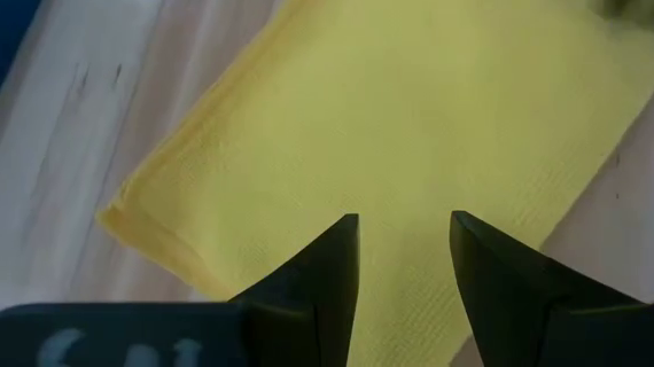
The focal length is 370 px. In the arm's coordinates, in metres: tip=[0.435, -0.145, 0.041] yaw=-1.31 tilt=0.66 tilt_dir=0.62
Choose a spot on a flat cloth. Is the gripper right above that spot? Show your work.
Flat cloth: pixel (402, 240)
Where the gripper would land: (421, 238)
Error right in the picture ≈ -0.007 m
Error up in the picture ≈ 0.000 m
Picture right, in the arm's axes = (cos(yaw), sin(yaw)) = (cos(-1.31), sin(-1.31)) = (0.258, -0.966)
Picture up, in the arm's axes = (-sin(yaw), cos(yaw)) = (0.966, 0.258)
Move = error right · picture right + error up · picture up = -0.007 · (0.258, -0.966) + 0.000 · (0.966, 0.258) = (-0.002, 0.007) m
New position = tip + move = (0.435, -0.145) + (-0.002, 0.007) = (0.433, -0.138) m
Length of the move = √((-0.002)² + 0.007²) = 0.007 m
Lined up (within 0.02 m)? 0.007 < 0.02, so yes
